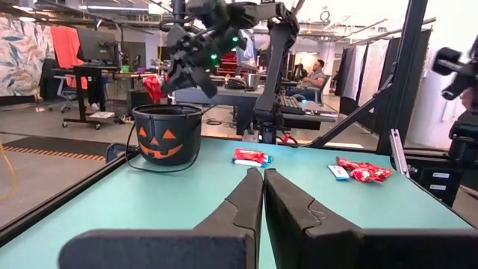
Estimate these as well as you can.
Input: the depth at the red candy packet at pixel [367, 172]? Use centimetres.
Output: 60.5 centimetres.
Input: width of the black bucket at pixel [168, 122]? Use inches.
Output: 5.9 inches.
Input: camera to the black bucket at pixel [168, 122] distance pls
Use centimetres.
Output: 55.0 centimetres.
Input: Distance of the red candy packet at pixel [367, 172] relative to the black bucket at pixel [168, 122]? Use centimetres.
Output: 50.3 centimetres.
